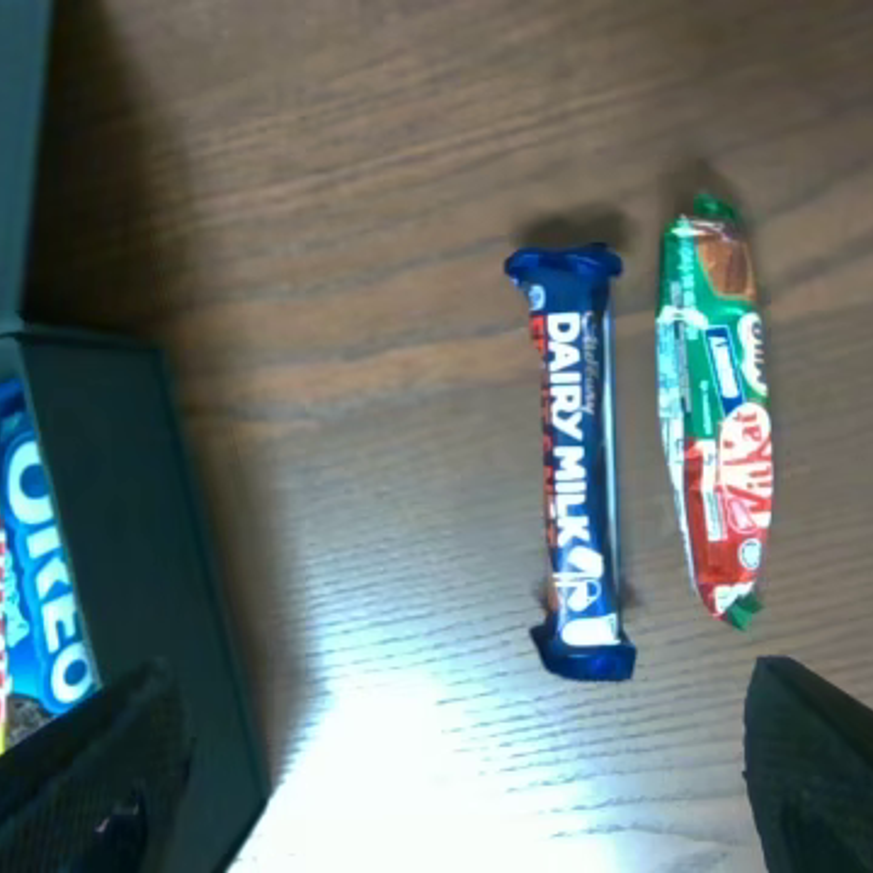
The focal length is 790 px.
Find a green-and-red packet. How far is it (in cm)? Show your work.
Location: (716, 428)
Opposite edges: (698, 197), (731, 620)
Size in the image = sqrt((731 - 698)^2 + (620 - 197)^2) = 424 px
Actual size ≈ 13.4 cm
Distance = focal length * actual size / size in the image = 790 * 13.4 / 424 = 25.0 cm
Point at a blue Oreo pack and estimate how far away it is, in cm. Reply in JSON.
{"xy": [54, 677], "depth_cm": 23.9}
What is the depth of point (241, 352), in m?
0.290
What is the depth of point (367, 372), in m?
0.285
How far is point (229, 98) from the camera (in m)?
0.284
